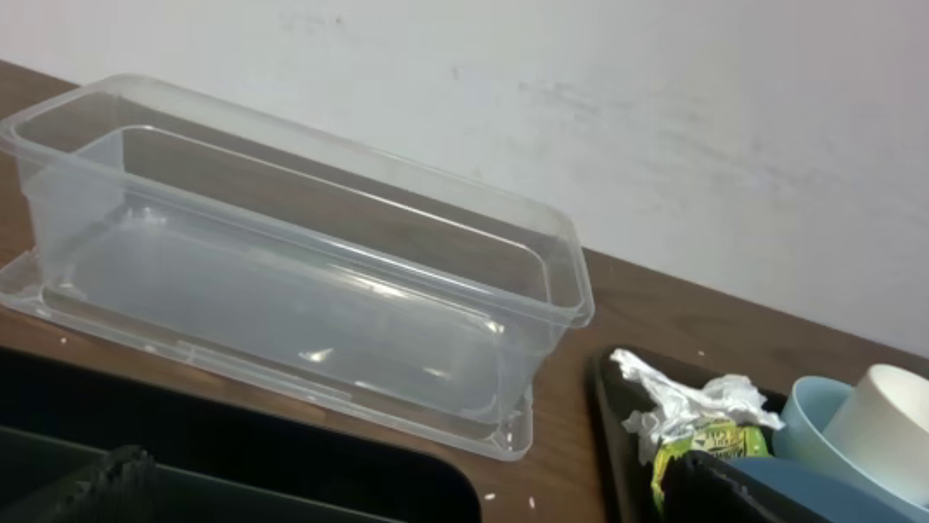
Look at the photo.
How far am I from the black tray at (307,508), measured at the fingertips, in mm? 191 mm, roughly.
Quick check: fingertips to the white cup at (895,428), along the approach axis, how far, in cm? 19.1 cm.
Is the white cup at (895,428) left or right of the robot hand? The answer is right.
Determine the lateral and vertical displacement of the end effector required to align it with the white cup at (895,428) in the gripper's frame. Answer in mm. Shift 289 mm right and 153 mm down.
